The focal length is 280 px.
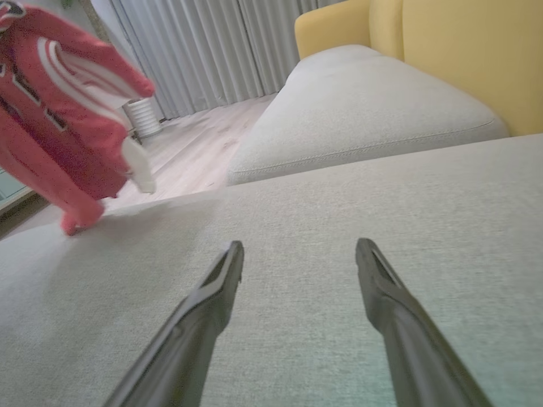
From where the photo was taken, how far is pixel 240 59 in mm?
3395

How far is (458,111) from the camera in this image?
496 millimetres

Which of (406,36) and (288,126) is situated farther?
(406,36)

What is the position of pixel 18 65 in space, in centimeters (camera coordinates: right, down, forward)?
(-23.6, -12.9, 28.0)

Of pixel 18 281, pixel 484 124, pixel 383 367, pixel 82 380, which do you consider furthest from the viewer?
pixel 484 124

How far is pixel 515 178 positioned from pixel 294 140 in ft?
1.311

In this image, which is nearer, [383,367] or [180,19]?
[383,367]

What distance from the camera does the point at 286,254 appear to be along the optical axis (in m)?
0.221

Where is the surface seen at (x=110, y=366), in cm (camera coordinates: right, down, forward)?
(-10.6, 10.7, 18.1)

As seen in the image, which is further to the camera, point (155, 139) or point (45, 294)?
point (155, 139)

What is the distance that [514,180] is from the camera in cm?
22.7

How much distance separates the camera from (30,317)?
256 mm

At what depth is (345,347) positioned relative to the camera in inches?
5.67

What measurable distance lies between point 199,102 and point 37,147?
368.6cm

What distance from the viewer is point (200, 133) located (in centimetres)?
265.6

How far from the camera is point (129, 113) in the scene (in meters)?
2.958

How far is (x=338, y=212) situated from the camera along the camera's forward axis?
0.252m

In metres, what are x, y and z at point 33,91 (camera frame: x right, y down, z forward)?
(-0.234, -0.110, 0.295)

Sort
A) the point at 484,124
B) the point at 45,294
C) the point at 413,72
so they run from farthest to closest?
the point at 413,72, the point at 484,124, the point at 45,294

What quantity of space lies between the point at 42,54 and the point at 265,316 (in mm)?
312

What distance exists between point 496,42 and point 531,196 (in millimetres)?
478

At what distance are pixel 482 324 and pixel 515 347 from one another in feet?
0.055

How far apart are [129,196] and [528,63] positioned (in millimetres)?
1759
